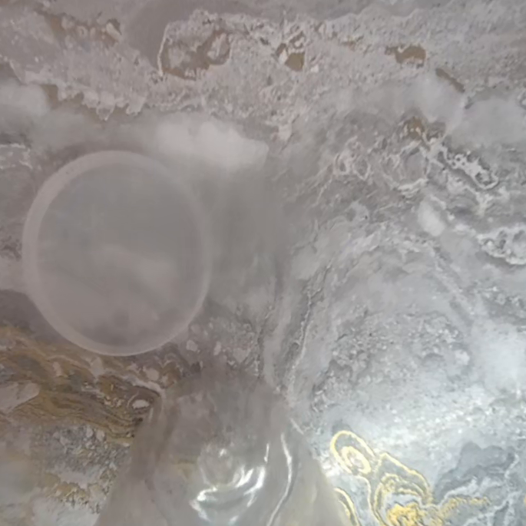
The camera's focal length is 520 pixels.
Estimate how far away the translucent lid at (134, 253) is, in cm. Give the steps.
Actual size ≈ 5.8 cm
Edge pixels: (22, 253), (210, 253)
Size in the image = 210 - 22 = 188 px
Distance from the camera = focal length * actual size / size in the image = 520 * 5.8 / 188 = 16.0 cm
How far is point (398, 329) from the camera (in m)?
0.164
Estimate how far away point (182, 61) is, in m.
0.153
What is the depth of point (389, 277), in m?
0.162
